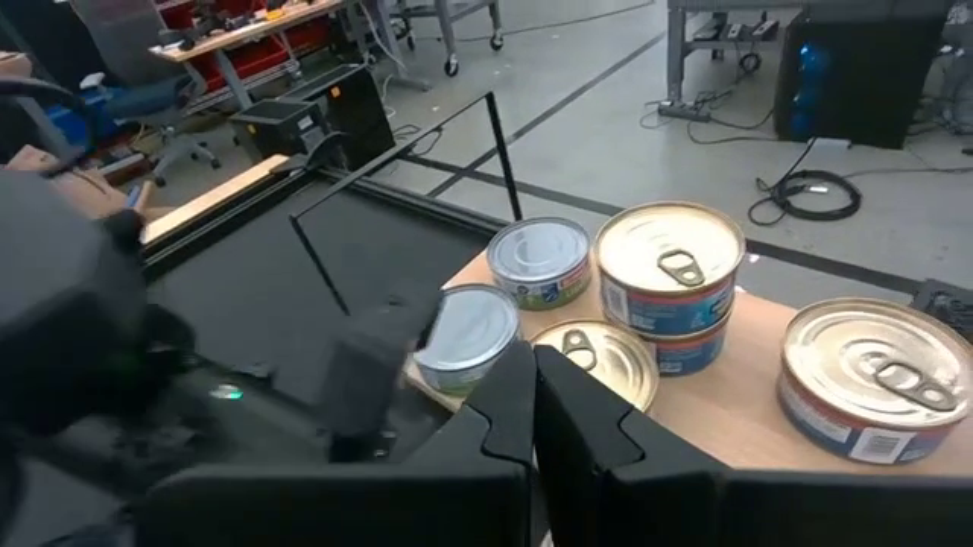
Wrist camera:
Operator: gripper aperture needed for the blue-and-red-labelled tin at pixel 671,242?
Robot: About 7.5 centimetres, judging by the image.
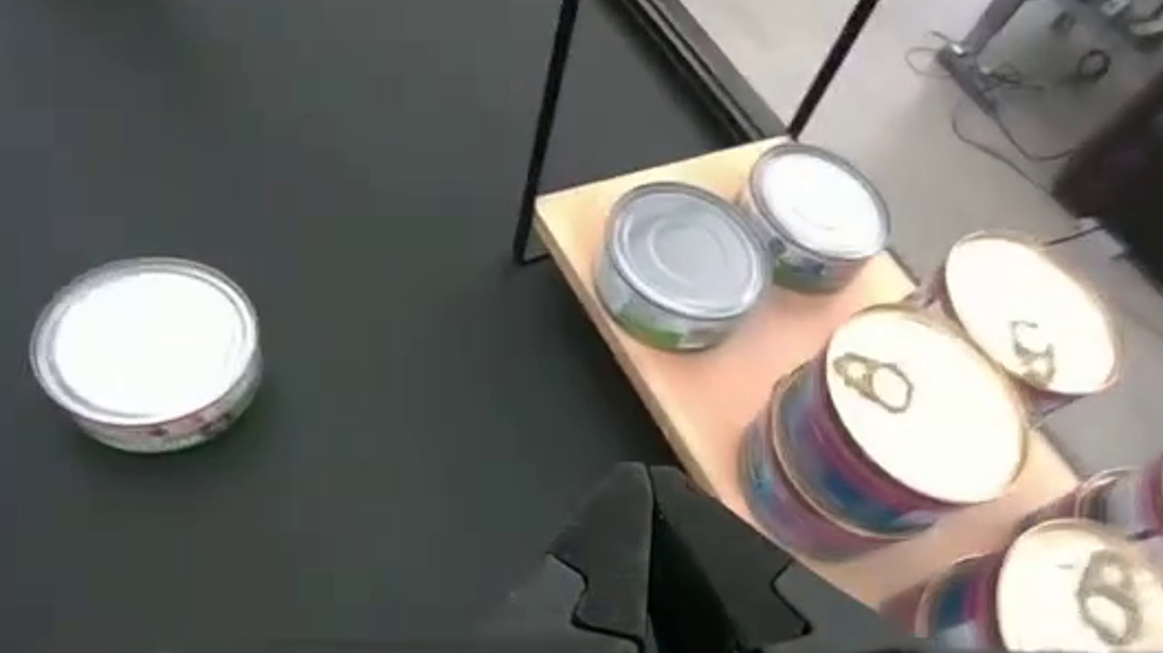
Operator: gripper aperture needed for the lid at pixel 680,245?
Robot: About 8.4 centimetres, judging by the image.
